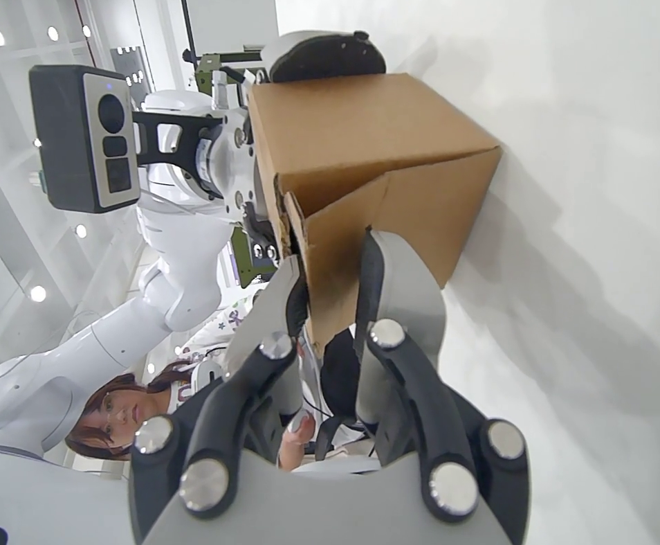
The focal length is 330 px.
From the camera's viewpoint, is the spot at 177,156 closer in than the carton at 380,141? No
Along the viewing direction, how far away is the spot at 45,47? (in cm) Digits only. 444.3
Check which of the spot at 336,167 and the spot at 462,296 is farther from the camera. spot at 462,296
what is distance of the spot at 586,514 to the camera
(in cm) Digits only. 11.0
